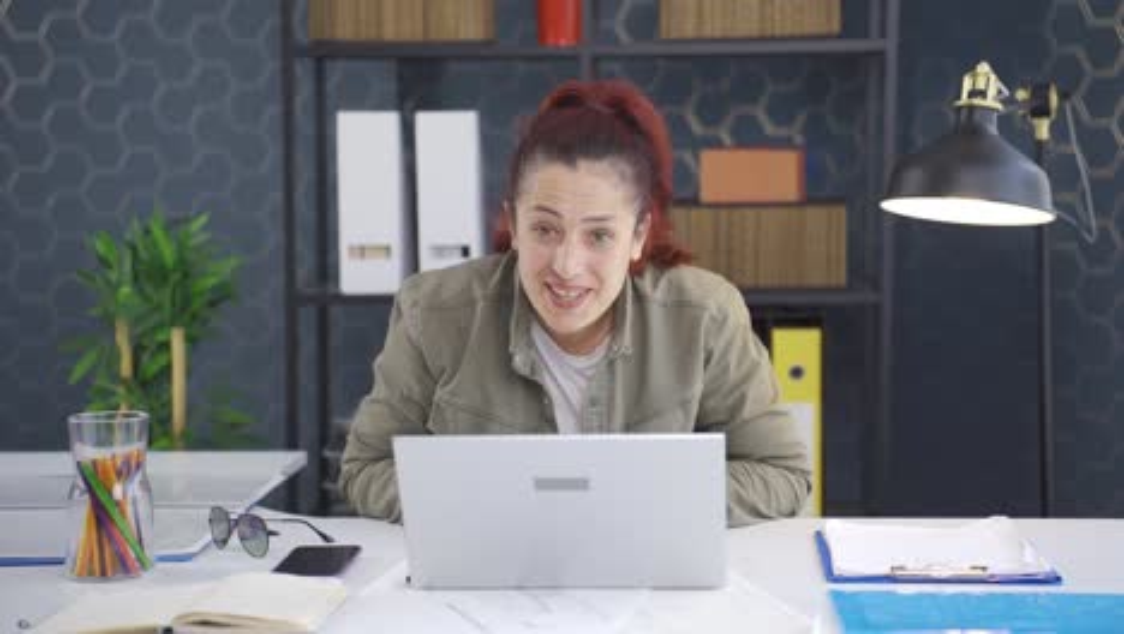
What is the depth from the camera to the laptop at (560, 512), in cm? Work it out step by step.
Opposite edges: (401, 512), (726, 512)
True span parallel to the image plane ≈ 32.3 cm
Span in pixels = 726 - 401 = 325 px
Focal length ≈ 1520 px
Distance from the camera = focal length · true span / span in pixels = 1520 · 32.3 / 325 = 151.1 cm
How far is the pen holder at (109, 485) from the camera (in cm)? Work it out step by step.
Opposite edges: (107, 411), (110, 579)
True span parallel to the image plane ≈ 18.0 cm
Span in pixels = √((110 - 107)² + (579 - 411)²) = 168 px
Distance from the camera = focal length · true span / span in pixels = 1520 · 18.0 / 168 = 162.9 cm
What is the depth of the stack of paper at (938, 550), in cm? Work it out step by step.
Opposite edges: (817, 552), (1038, 552)
True span parallel to the image plane ≈ 24.1 cm
Span in pixels = 1038 - 817 = 221 px
Distance from the camera = focal length · true span / span in pixels = 1520 · 24.1 / 221 = 165.8 cm
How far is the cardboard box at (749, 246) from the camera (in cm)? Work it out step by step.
Opposite edges: (677, 238), (847, 237)
True span parallel to the image plane ≈ 32.9 cm
Span in pixels = √((847 - 677)² + (238 - 237)²) = 170 px
Distance from the camera = focal length · true span / span in pixels = 1520 · 32.9 / 170 = 294.2 cm
